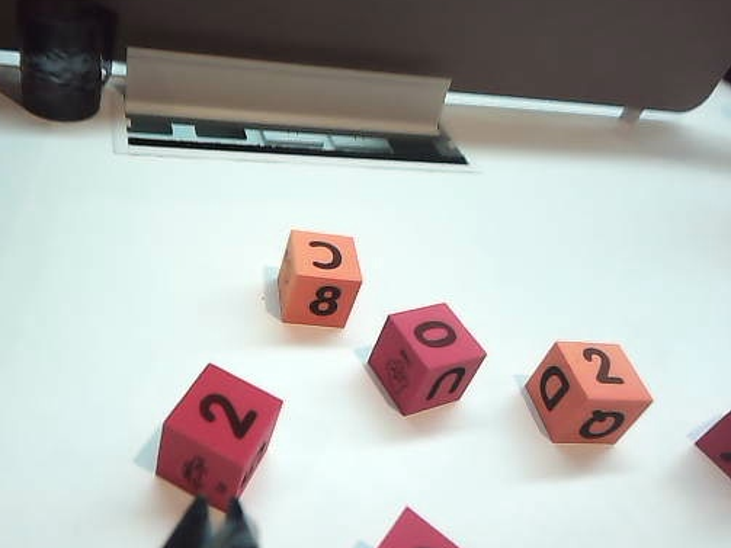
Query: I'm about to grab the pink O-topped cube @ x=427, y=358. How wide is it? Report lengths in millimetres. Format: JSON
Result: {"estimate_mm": 68}
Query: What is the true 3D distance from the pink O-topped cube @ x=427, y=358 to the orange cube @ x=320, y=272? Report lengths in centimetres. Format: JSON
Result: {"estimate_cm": 9.7}
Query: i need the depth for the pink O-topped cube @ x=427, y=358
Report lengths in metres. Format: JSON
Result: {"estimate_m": 0.428}
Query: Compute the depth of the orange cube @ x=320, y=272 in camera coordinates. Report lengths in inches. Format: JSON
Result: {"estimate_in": 18.6}
